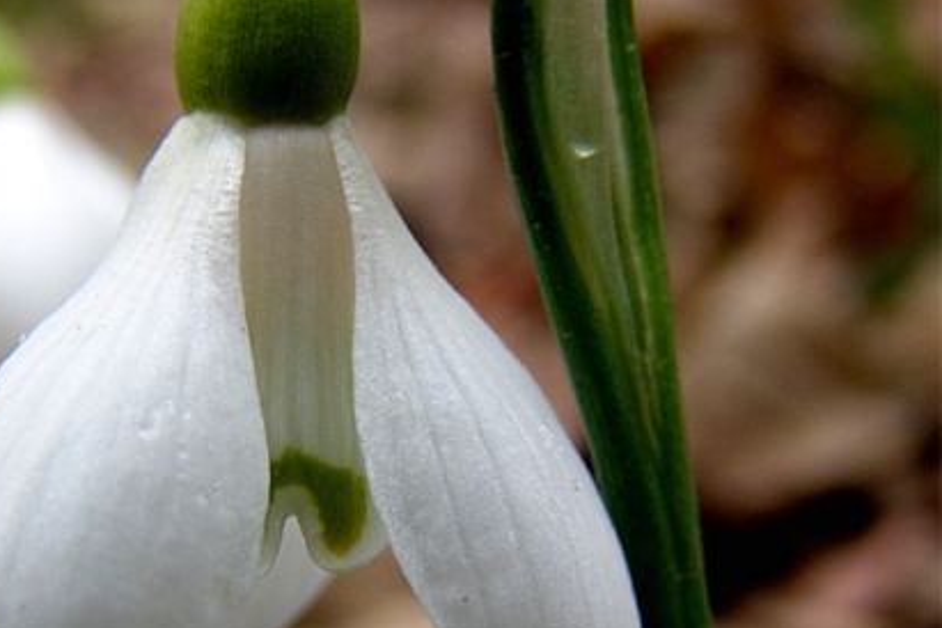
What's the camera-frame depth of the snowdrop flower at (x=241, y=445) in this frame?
7.6 cm

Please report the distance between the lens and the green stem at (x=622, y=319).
8.3 cm

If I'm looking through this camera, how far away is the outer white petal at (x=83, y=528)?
7.4 cm

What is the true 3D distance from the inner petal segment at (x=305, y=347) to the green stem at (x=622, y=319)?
0.9 cm

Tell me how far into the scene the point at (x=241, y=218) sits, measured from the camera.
8.1 cm

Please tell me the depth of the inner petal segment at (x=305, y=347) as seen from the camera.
8.1 cm

